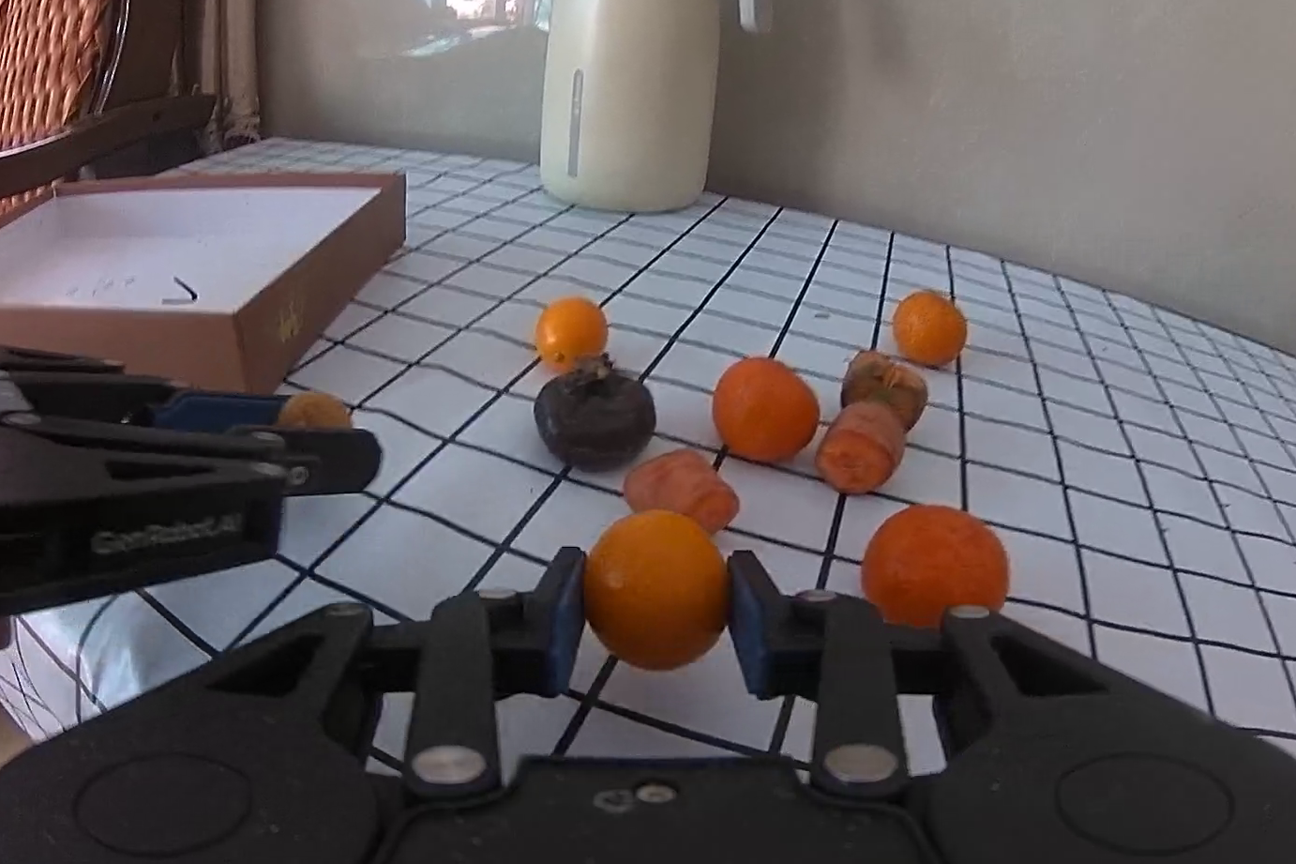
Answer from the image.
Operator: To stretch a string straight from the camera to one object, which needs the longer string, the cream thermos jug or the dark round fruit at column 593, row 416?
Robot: The cream thermos jug
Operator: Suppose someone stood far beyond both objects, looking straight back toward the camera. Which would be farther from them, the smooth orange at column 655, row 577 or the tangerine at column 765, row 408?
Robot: The smooth orange
